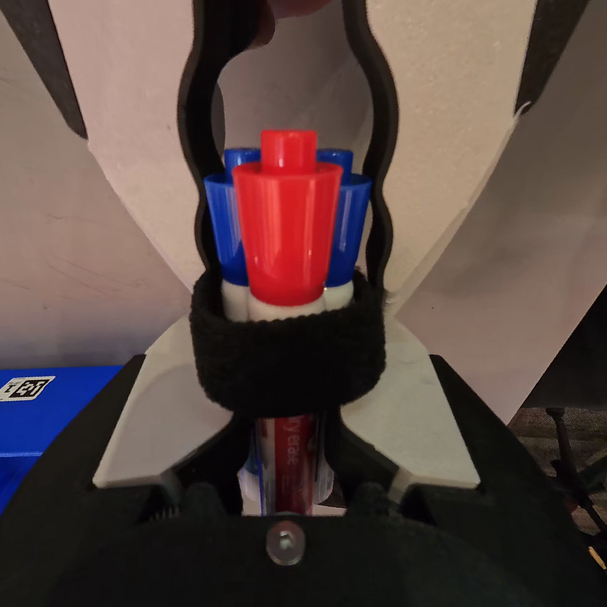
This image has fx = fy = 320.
How far off is the black fabric strap near (x=286, y=363) from whoever took this picture? Use cm. Tell me briefly. Answer: It's roughly 6.1 centimetres from the lens.
Distance between the black fabric strap near (x=286, y=363) and the surface at (x=525, y=577) please
Use cm. Tell me briefly. Answer: Approximately 5.1 centimetres.
Would you say the surface at (x=547, y=151) sits under 50 centimetres away from the camera? Answer: Yes
Is the surface at (x=548, y=334) at less than 41 centimetres from the camera? Answer: Yes
What's the camera's distance to the surface at (x=535, y=163)? Use cm. Tell me briefly. Answer: Its depth is about 21.8 centimetres.
How distant is the surface at (x=535, y=163) from the surface at (x=547, y=151)? Use cm. Tell me briefly. Answer: It comes to 0.8 centimetres.
